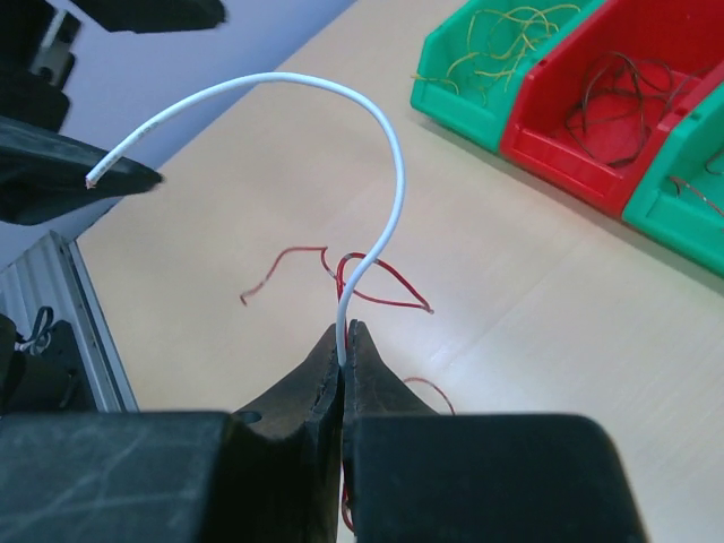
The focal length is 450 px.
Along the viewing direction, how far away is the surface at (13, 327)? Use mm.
410 mm or so.
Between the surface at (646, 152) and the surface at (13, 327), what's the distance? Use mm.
The distance is about 546 mm.
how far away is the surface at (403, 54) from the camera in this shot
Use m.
Looks like 0.559 m.
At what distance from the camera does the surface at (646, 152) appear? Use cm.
30.2 cm.
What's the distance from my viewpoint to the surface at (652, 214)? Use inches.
Roughly 12.1 in.
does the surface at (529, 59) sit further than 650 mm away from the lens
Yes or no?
no
